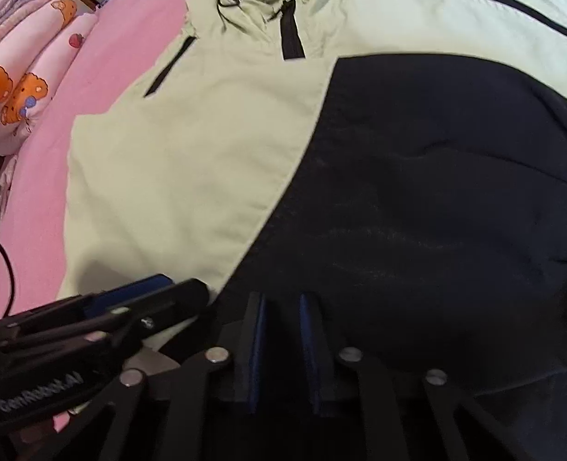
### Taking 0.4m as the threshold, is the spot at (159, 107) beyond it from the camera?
no

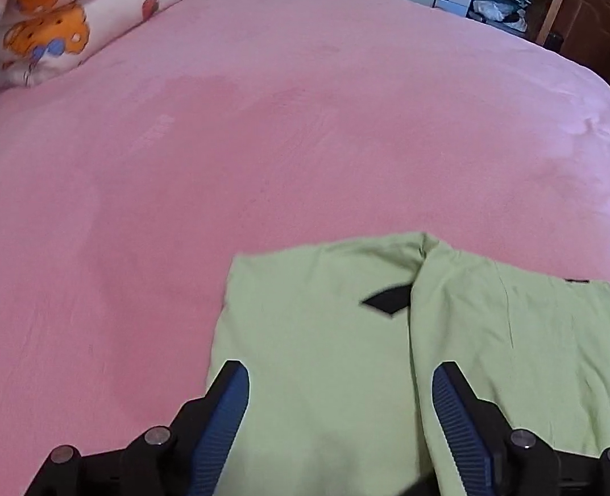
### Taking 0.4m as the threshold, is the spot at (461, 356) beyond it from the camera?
no

